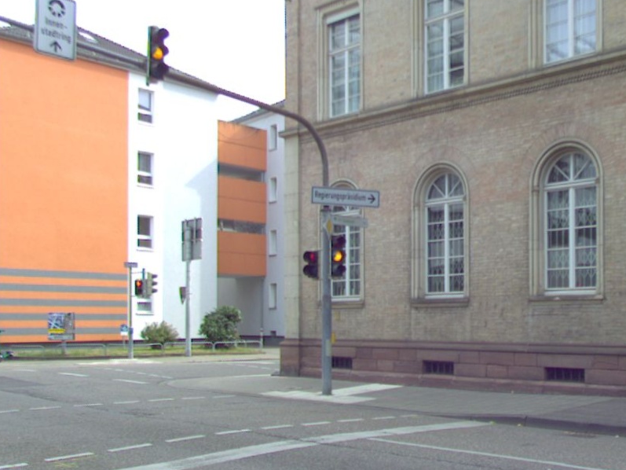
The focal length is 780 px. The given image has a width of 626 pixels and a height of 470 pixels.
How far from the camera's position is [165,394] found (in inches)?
634

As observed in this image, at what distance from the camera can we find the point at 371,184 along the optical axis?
17923mm

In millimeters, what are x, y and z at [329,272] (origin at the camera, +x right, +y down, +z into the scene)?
(439, 879, 19025)

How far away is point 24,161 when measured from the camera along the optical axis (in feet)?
108

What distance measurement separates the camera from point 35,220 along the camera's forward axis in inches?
1305

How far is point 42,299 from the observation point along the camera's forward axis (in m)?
33.0

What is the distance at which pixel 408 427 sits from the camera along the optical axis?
10.2 metres

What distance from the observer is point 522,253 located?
1472 centimetres

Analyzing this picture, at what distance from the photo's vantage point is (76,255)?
34078mm

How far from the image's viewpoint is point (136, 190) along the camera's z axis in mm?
36156

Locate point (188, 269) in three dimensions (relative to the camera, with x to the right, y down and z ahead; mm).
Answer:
(-5680, 1622, 37571)

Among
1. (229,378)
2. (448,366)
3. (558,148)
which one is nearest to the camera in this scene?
(558,148)

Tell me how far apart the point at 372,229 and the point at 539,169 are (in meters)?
4.42

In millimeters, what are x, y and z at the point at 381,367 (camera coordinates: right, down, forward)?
(1534, 2847, 17153)

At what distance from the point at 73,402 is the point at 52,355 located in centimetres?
1795

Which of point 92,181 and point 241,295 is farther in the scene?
point 241,295

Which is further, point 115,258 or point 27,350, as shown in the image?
point 115,258

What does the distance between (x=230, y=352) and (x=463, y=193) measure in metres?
19.8

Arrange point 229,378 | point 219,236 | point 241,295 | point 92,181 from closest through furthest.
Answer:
point 229,378
point 92,181
point 219,236
point 241,295

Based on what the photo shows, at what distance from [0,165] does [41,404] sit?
2039 cm

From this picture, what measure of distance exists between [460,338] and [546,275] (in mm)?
2258

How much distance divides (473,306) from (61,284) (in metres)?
22.6
